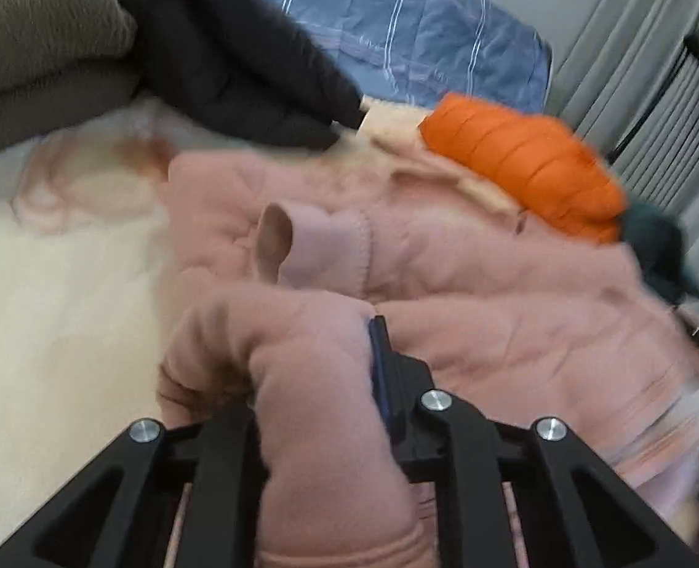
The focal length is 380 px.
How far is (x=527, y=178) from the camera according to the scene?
44.7 centimetres

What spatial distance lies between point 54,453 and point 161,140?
24.6 centimetres

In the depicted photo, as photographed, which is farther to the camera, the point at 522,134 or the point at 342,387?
the point at 522,134

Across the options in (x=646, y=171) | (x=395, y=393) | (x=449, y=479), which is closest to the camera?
(x=449, y=479)

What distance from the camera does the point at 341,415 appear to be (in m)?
0.075

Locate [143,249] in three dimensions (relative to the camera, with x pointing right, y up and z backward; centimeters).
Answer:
(-11.3, 1.6, -18.8)

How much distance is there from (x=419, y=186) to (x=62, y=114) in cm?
35.2

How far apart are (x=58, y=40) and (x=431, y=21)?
3.591 ft

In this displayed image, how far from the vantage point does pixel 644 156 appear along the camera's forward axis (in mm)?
1045

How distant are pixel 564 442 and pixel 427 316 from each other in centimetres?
10.9

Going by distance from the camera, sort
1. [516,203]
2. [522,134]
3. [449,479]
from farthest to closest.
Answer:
[522,134] > [516,203] > [449,479]

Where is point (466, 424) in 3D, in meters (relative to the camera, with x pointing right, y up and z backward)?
(0.026, -0.032, -0.078)

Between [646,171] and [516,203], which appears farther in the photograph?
[646,171]

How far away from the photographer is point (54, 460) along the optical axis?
105 millimetres

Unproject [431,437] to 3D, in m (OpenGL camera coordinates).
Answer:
(0.018, -0.035, -0.080)

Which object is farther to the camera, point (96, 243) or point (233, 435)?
point (96, 243)

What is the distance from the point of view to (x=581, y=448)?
0.219 feet

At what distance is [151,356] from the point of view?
15.0 centimetres

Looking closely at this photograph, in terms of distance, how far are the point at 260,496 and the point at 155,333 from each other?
115 millimetres

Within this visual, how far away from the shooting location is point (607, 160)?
1204 millimetres

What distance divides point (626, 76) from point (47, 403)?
1791 mm

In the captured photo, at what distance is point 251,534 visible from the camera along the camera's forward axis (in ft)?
0.195

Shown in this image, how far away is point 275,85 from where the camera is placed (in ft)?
0.969
